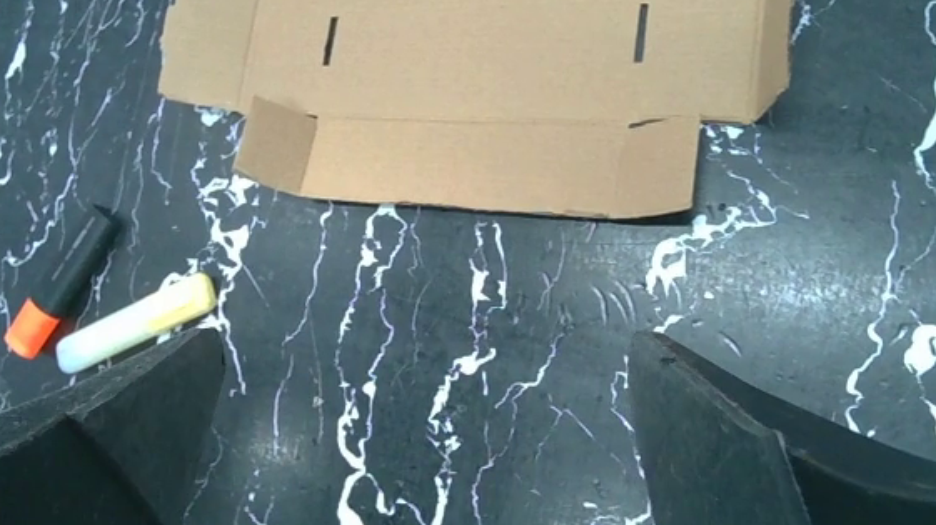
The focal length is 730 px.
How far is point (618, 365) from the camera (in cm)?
33.2
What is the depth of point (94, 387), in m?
0.11
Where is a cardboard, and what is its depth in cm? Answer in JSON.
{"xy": [493, 70], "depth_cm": 37.6}
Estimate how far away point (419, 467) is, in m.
0.36
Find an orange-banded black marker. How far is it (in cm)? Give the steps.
Pixel: (50, 304)
Edge pixels: (17, 354), (113, 218)
Size in pixels = sqrt((113 - 17)^2 + (354 - 218)^2) = 166 px
Physical size ≈ 10.8 cm
Depth = focal length * physical size / size in pixels = 730 * 10.8 / 166 = 47.5 cm
